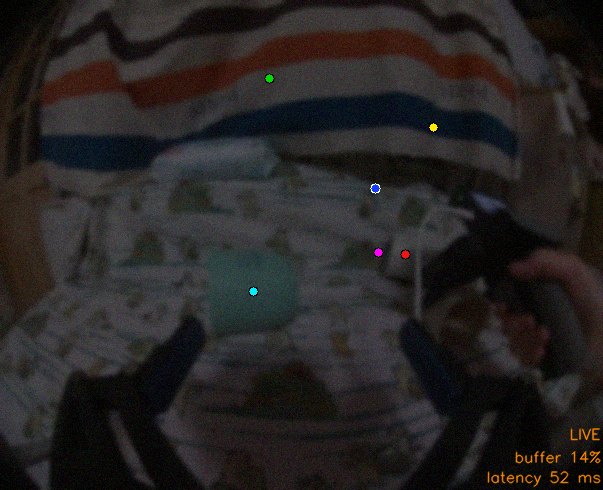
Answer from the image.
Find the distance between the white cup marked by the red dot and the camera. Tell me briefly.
35.0 cm.
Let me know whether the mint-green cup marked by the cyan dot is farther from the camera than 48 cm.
no
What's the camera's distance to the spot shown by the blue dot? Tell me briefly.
Around 37.9 cm.
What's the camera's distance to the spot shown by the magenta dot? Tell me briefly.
Approximately 42.5 cm.
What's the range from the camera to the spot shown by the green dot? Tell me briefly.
33.2 cm, roughly.
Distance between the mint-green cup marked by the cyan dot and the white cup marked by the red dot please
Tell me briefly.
Somewhere around 25.8 cm.
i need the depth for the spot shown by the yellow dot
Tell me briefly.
About 33.9 cm from the camera.
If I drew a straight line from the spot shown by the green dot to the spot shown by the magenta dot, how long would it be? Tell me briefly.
About 38.7 cm.
